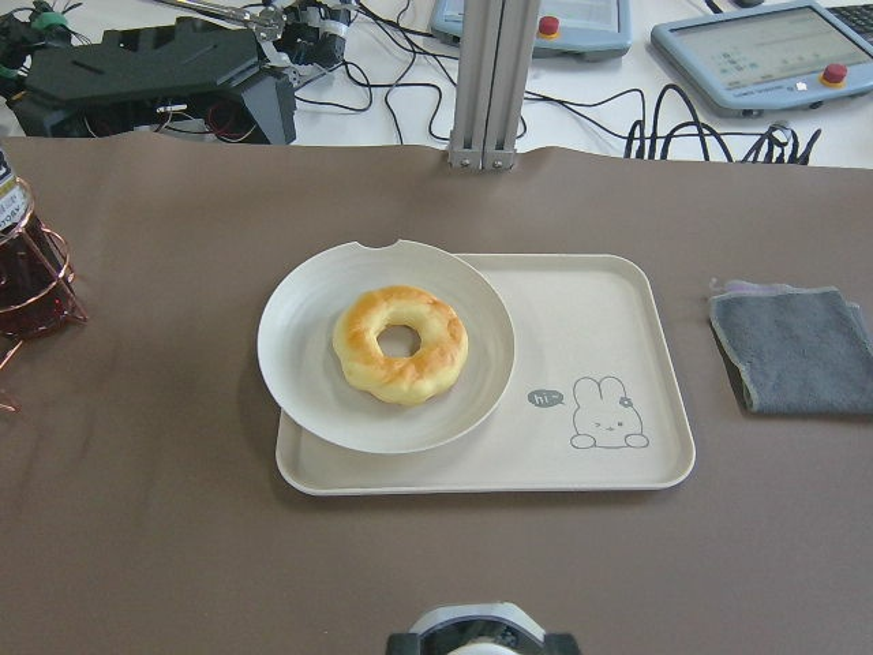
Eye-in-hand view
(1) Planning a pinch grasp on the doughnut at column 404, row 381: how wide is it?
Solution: 10.1 centimeters.
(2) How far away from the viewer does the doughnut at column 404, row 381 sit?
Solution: 46.9 centimeters.
